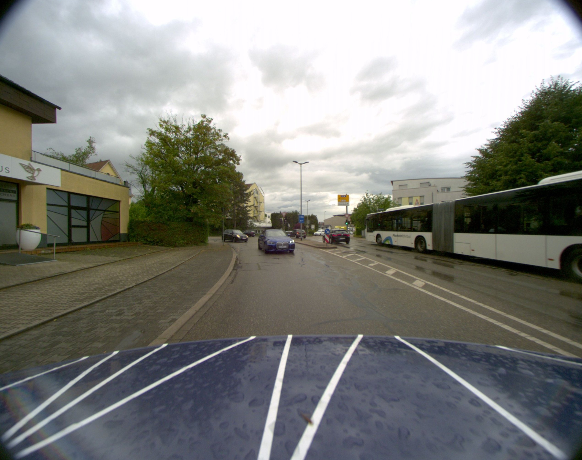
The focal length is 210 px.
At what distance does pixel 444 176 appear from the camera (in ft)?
139

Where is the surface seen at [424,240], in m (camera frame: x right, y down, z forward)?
(7.47, 0.59, 11.62)

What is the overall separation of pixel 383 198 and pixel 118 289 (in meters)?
31.9

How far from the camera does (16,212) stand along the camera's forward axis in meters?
9.08

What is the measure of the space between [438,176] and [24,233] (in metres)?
54.7

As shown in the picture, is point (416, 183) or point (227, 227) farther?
point (227, 227)

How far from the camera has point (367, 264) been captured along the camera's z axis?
9.01m

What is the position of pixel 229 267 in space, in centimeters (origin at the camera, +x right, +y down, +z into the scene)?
(-269, 161, 902)

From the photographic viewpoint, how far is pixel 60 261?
850 cm

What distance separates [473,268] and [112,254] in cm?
1671

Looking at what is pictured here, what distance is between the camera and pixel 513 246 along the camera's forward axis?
6916mm

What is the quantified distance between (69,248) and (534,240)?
19721 mm

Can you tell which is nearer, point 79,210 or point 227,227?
point 79,210

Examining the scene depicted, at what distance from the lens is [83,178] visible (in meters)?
11.8

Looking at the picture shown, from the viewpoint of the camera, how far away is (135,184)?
66.1 ft

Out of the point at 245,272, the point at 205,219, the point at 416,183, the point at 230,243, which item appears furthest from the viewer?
the point at 416,183

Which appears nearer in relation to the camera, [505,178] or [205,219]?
[505,178]

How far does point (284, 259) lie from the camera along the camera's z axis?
35.4ft

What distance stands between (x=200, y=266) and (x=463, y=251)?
11.4m

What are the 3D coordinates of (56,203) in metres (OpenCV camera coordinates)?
(-11.95, -1.35, 10.57)

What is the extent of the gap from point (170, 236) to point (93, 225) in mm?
4108

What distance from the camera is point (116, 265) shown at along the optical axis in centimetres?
885

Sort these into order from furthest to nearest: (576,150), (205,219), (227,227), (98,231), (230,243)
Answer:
1. (227,227)
2. (230,243)
3. (205,219)
4. (98,231)
5. (576,150)
